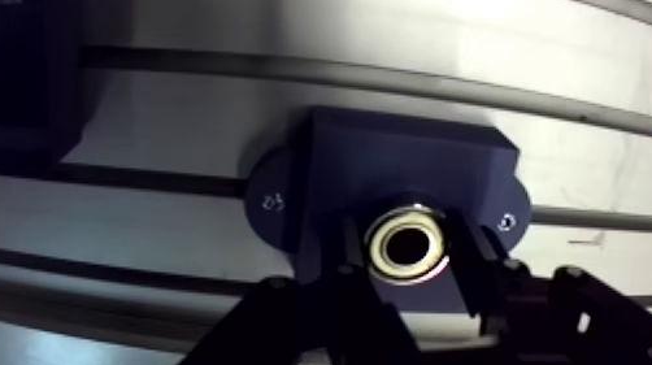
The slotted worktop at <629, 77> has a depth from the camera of 0.18 meters.
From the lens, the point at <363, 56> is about 0.18 meters away.
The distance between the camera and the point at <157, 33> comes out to 0.17 meters.
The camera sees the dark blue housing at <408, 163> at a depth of 0.17 meters.
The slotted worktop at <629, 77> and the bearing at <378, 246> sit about 0.13 meters from each other.
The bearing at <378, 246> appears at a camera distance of 0.17 meters.
